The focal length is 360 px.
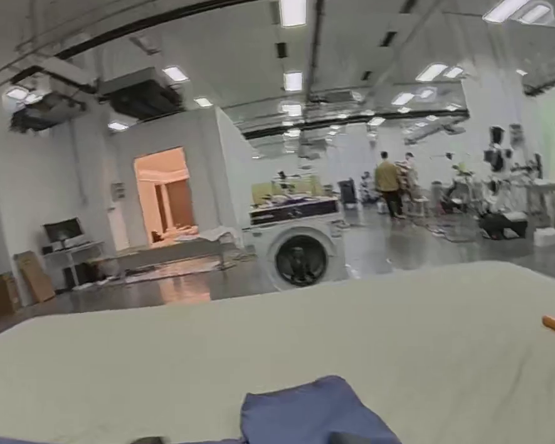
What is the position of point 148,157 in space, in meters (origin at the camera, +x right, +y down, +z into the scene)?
(-2.759, -1.460, 7.377)

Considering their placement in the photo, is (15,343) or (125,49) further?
(125,49)

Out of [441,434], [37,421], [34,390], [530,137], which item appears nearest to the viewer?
[441,434]

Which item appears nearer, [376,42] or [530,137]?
[530,137]

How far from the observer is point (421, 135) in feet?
27.438

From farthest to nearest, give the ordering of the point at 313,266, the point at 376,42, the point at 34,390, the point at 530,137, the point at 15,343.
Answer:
the point at 376,42
the point at 530,137
the point at 313,266
the point at 15,343
the point at 34,390

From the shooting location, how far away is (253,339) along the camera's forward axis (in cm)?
81.3

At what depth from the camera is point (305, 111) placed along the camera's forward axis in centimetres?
888.8

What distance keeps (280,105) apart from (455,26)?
15.688ft

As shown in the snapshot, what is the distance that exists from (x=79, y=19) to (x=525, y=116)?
29.531 ft

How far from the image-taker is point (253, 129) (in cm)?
916.5

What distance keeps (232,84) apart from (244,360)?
367.16 inches

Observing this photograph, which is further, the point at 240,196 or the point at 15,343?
the point at 240,196

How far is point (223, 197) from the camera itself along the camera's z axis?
7340 millimetres

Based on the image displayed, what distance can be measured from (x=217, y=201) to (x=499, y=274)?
262.32 inches

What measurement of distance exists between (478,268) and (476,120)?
690.4cm

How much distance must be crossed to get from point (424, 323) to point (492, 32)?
26.476 ft

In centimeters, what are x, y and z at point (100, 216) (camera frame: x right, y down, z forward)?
(-353.6, -21.4, 661.9)

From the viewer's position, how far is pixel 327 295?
1.096 m

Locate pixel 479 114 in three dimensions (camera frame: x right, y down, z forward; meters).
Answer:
(4.112, -2.332, 6.476)

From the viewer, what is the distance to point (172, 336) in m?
0.900

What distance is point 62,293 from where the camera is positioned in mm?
5598

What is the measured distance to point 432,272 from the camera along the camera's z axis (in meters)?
1.171
